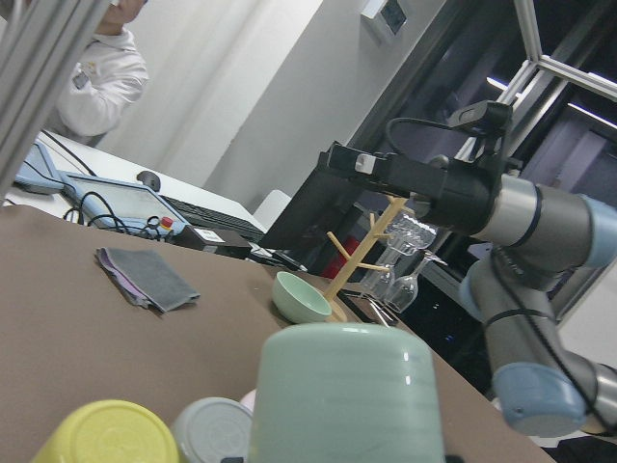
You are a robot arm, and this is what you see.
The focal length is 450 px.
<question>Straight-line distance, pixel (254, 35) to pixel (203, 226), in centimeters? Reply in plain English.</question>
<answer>The distance of pixel (254, 35) from pixel (203, 226) is about 161.3 cm.</answer>
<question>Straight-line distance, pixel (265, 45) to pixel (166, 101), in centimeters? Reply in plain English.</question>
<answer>The distance of pixel (265, 45) from pixel (166, 101) is about 63.9 cm.</answer>
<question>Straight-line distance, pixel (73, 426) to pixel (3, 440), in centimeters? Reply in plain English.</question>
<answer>The distance of pixel (73, 426) from pixel (3, 440) is about 21.2 cm.</answer>
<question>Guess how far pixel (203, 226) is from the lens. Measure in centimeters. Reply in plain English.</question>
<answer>The range from the camera to pixel (203, 226) is 133.9 cm.</answer>
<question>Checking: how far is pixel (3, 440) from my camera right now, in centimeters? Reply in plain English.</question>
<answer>Pixel (3, 440) lies at roughly 34.0 cm from the camera.</answer>
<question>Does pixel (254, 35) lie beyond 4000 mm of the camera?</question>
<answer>No.</answer>
